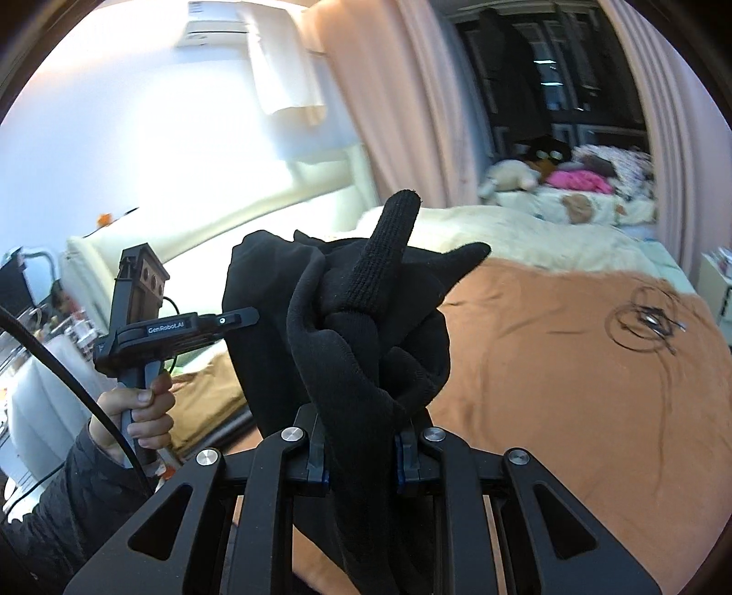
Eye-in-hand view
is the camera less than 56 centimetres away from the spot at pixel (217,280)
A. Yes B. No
B
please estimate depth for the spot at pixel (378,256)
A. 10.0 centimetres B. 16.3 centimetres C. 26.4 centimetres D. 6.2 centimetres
A
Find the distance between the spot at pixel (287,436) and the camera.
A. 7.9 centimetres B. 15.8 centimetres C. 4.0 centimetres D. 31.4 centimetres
A
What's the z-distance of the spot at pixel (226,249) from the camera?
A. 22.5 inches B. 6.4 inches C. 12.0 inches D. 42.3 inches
D
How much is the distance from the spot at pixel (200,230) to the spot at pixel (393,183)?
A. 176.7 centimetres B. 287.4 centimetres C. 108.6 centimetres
C
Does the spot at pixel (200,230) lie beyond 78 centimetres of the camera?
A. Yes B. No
A
